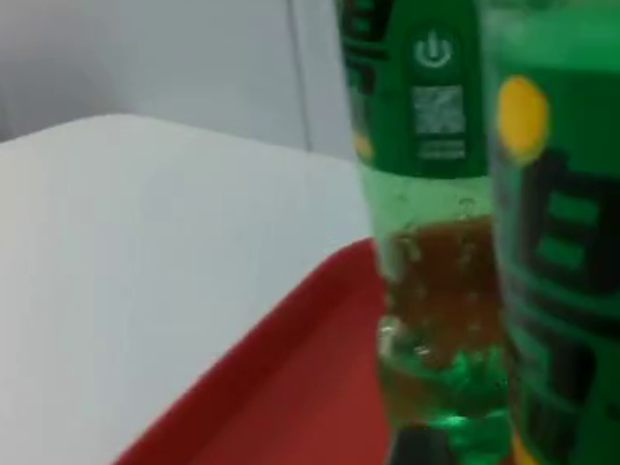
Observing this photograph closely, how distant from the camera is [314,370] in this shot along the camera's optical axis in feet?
1.193

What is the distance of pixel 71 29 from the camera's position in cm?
75.8

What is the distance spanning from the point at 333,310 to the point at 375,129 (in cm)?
15.3

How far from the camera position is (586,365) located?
0.350 ft

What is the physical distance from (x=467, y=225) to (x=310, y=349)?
0.138 metres

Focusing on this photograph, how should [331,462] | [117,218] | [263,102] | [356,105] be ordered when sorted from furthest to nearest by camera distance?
[263,102], [117,218], [331,462], [356,105]

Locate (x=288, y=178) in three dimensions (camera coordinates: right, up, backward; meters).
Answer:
(-0.013, 0.033, -0.603)

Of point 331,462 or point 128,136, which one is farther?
point 128,136

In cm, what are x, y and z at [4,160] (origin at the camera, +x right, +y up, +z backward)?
(-21.5, 5.1, -71.5)

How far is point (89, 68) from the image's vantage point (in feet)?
2.487

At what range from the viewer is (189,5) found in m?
0.637

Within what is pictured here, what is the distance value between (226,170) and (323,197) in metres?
0.097

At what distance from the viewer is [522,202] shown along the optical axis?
109 mm

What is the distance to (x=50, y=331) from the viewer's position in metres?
0.437

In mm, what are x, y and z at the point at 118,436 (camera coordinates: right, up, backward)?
(-66, -71, -347)

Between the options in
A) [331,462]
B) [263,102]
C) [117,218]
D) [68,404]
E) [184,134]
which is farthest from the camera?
[184,134]

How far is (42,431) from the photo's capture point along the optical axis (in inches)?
14.06

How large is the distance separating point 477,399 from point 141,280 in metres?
0.244

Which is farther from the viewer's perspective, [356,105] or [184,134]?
[184,134]

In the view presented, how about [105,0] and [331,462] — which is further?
[105,0]

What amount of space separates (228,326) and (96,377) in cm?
5.8

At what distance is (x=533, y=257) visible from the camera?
0.109 metres

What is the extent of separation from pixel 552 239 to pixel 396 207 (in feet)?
0.506
